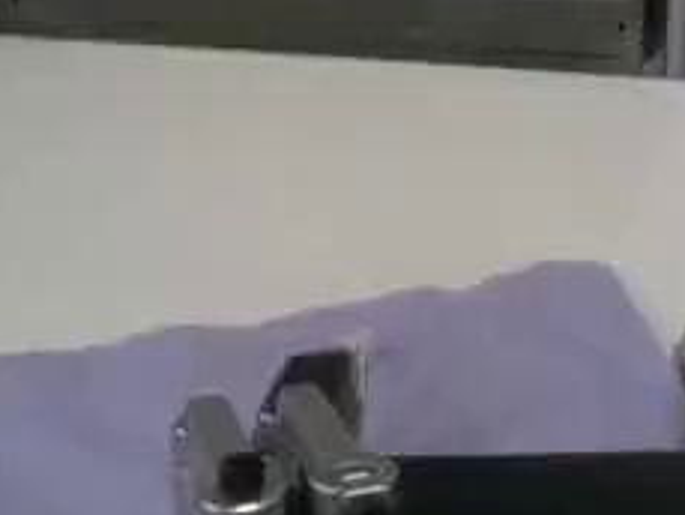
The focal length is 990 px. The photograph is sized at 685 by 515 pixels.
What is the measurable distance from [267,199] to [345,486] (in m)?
0.17

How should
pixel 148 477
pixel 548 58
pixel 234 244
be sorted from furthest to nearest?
pixel 548 58, pixel 234 244, pixel 148 477

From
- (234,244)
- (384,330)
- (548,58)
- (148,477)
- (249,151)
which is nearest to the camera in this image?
(148,477)

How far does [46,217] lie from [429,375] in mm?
140

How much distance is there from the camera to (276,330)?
24.8 centimetres

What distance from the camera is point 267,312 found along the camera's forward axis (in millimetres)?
256

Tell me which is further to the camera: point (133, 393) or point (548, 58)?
point (548, 58)

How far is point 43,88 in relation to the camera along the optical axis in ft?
1.30

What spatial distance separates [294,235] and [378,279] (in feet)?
0.11

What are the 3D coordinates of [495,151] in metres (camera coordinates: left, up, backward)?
(-0.049, 0.034, -0.313)

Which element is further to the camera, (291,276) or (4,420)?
(291,276)

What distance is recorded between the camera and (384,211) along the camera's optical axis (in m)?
0.29

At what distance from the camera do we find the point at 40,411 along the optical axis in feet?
0.77

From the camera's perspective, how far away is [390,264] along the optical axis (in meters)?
0.27

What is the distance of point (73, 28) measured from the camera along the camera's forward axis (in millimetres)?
1340

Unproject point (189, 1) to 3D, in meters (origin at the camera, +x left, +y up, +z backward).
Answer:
(0.185, 0.316, -1.244)

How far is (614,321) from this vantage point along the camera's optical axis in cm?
23.1

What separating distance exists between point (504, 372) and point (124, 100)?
0.693 feet

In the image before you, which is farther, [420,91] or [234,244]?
[420,91]

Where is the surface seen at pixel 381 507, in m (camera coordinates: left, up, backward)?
(-0.006, -0.035, -0.144)

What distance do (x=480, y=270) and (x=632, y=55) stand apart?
89.0 centimetres

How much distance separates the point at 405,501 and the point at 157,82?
0.28 meters

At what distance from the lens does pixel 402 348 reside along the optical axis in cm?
23.4
